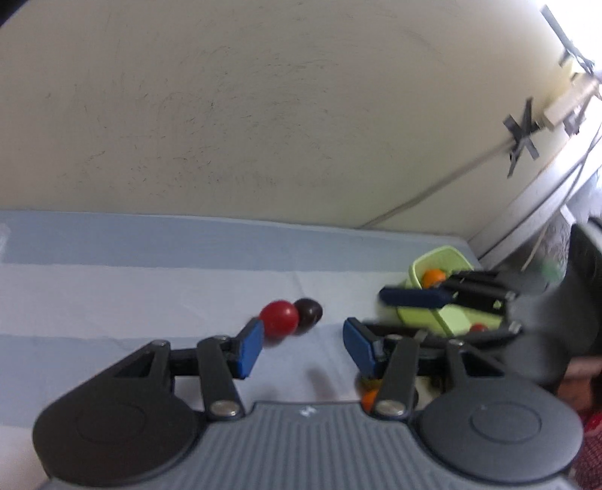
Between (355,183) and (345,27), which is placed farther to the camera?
(355,183)

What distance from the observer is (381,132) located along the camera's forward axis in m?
0.254

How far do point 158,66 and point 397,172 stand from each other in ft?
0.914

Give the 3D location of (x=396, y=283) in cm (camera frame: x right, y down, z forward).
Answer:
(11.7, 3.1, 35.6)

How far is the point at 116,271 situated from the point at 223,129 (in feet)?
0.464

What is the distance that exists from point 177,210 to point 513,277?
1.001ft

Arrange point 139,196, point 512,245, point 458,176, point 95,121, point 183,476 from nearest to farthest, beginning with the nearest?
point 183,476
point 95,121
point 139,196
point 458,176
point 512,245

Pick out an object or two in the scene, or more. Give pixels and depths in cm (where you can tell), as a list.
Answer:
- small red fruit [478,327]
- dark purple fruit [309,311]: 23.3 cm
- green basket [438,260]: 36.6 cm

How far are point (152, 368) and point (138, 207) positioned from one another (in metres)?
0.191

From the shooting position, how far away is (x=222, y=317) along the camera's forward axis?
0.214 meters

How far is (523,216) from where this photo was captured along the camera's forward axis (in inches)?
21.39

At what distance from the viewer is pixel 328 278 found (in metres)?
0.300

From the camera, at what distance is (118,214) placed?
21.0 centimetres

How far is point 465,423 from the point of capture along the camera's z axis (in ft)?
0.158

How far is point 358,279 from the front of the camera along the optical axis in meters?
0.324

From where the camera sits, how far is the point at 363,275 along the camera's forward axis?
0.334 metres

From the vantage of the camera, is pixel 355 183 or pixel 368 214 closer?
pixel 355 183

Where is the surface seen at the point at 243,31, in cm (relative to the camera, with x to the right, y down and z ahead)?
(-4.1, -14.6, 13.2)
